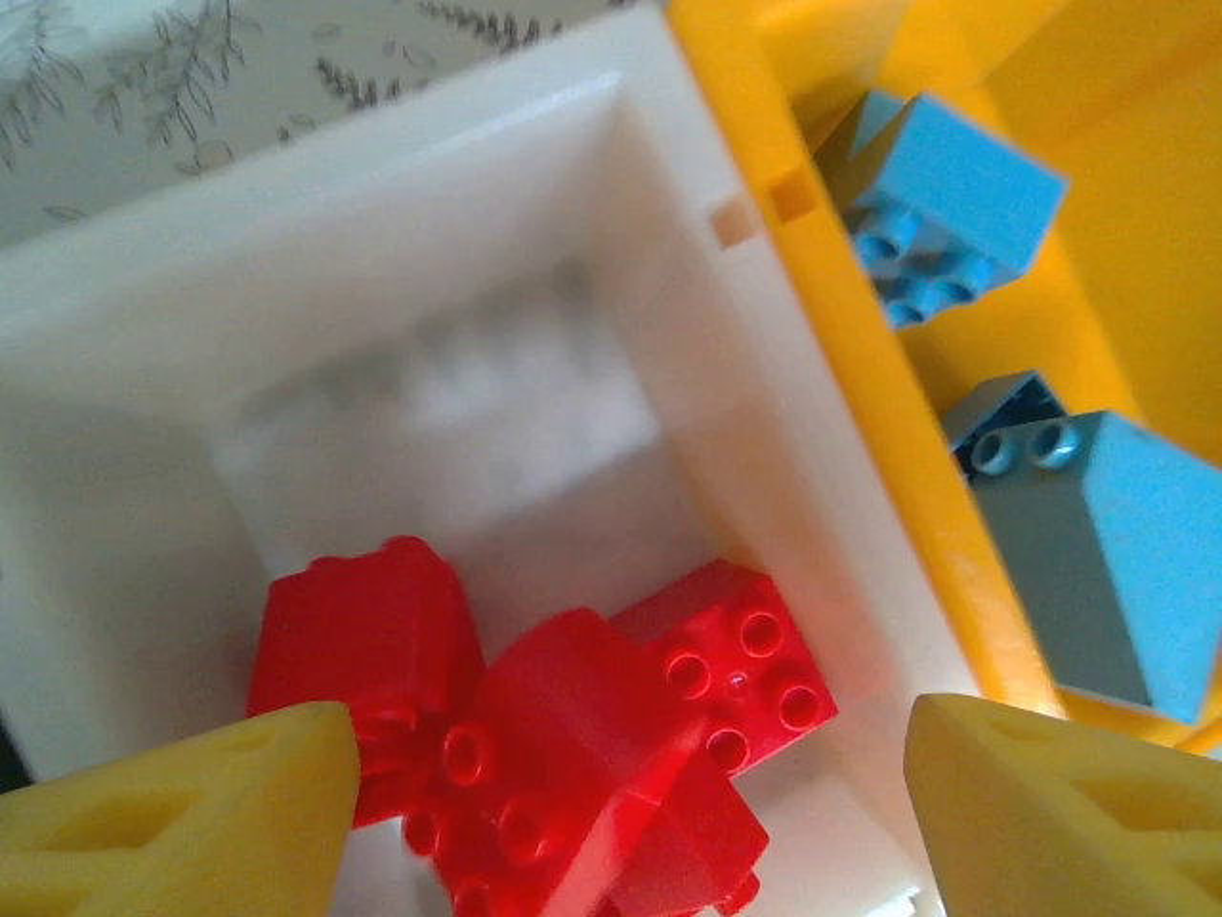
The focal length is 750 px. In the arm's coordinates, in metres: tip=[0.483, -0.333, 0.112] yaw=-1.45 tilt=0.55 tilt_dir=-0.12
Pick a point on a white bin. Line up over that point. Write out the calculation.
White bin: at (478, 249)
Where the gripper would land: (606, 684)
Gap right in the image ~ -0.021 m
Gap up in the image ~ 0.081 m
Image right, in the arm's axes = (cos(yaw), sin(yaw)) = (cos(-1.45), sin(-1.45)) = (0.121, -0.993)
Image up, in the arm's axes = (-sin(yaw), cos(yaw)) = (0.993, 0.121)
Move = gap right * image right + gap up * image up = -0.021 * (0.121, -0.993) + 0.081 * (0.993, 0.121) = (0.078, 0.031) m
Goal = tip + move = (0.483, -0.333) + (0.078, 0.031) = (0.561, -0.302) m
Length of the move = sqrt(0.078**2 + 0.031**2) = 0.084 m
Already lined up (within 0.02 m)? 0.084 >= 0.02, so no
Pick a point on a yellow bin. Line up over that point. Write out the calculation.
Yellow bin: at (841, 383)
Where the gripper would land: (606, 684)
Gap right in the image ~ 0.034 m
Gap up in the image ~ 0.046 m
Image right, in the arm's axes = (cos(yaw), sin(yaw)) = (cos(-1.45), sin(-1.45)) = (0.121, -0.993)
Image up, in the arm's axes = (-sin(yaw), cos(yaw)) = (0.993, 0.121)
Move = gap right * image right + gap up * image up = 0.034 * (0.121, -0.993) + 0.046 * (0.993, 0.121) = (0.050, -0.028) m
Goal = tip + move = (0.483, -0.333) + (0.050, -0.028) = (0.533, -0.361) m
Length of the move = sqrt(0.050**2 + (-0.028)**2) = 0.057 m
Already lined up (within 0.02 m)? 0.057 >= 0.02, so no
